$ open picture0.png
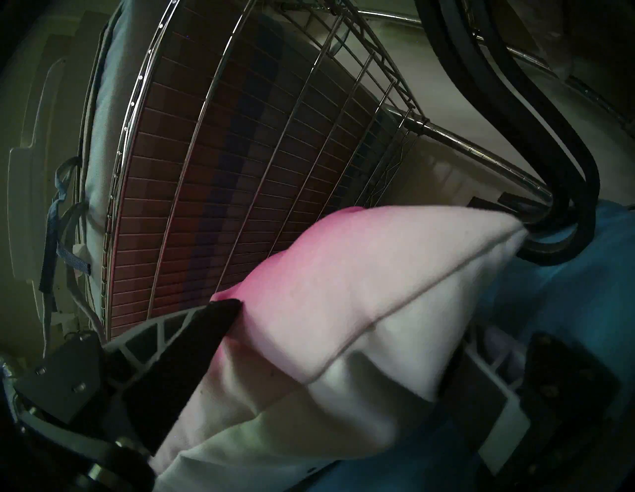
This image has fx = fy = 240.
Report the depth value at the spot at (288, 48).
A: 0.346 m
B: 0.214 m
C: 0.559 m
B: 0.214 m
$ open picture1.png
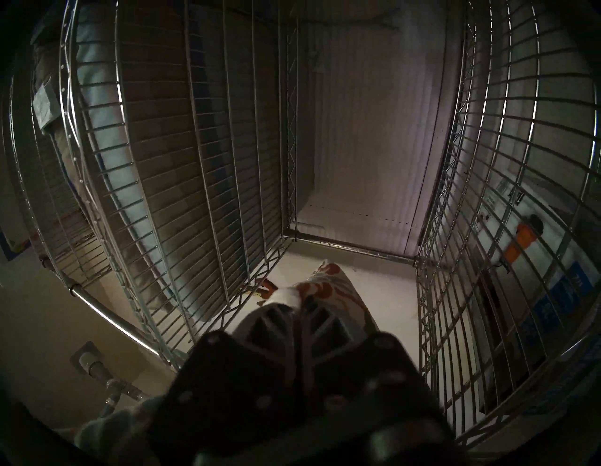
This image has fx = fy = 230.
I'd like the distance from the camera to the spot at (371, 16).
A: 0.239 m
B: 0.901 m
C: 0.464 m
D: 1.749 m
C: 0.464 m
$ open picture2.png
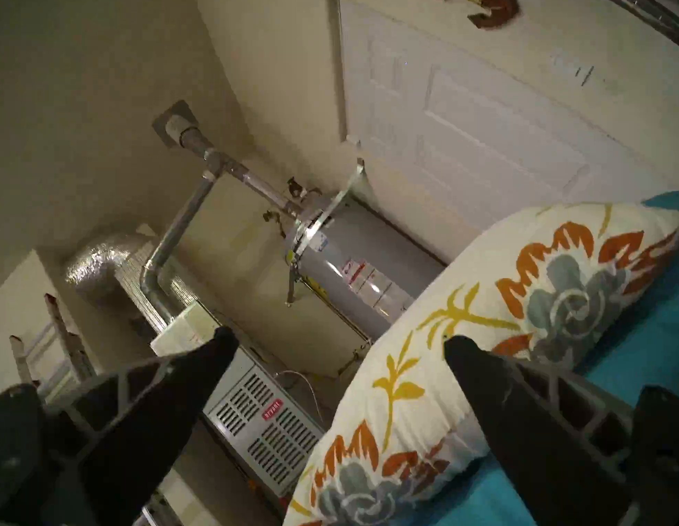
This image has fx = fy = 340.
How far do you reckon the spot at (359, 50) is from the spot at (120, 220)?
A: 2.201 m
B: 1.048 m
A: 2.201 m
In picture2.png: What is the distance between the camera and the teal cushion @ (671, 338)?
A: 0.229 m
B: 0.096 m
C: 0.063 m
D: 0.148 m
D: 0.148 m
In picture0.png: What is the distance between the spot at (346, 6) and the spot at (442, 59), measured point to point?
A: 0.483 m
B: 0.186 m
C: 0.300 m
B: 0.186 m
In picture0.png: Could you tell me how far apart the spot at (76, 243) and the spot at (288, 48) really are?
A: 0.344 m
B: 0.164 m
A: 0.344 m
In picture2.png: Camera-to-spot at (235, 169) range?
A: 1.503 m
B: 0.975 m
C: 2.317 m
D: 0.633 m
C: 2.317 m
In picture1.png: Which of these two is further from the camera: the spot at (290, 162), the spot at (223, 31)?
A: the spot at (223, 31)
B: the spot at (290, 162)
B: the spot at (290, 162)
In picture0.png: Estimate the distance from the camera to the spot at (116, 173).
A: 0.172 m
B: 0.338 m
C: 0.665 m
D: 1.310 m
A: 0.172 m
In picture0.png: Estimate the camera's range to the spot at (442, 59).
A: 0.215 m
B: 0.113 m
B: 0.113 m
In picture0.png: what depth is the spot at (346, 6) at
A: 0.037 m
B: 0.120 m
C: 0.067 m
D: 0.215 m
D: 0.215 m
